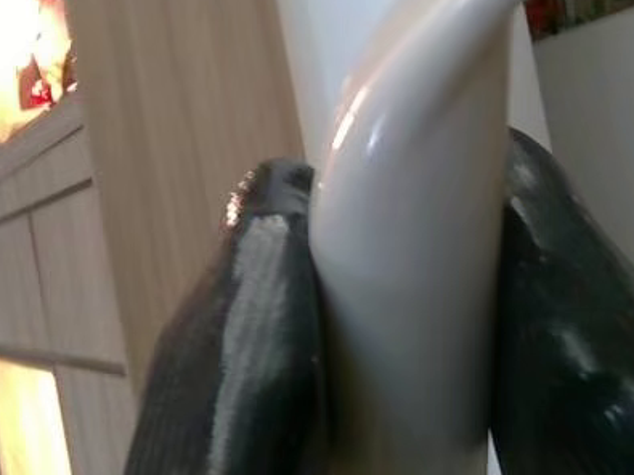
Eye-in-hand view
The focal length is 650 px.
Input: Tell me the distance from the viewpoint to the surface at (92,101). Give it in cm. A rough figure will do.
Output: 93cm.
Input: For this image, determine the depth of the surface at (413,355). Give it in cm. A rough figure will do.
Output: 7cm.
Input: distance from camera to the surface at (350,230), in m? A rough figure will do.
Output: 0.07m.
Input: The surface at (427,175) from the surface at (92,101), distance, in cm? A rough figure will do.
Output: 96cm.
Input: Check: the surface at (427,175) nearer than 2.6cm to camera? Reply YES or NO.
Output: NO.
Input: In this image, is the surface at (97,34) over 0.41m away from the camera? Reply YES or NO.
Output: YES.
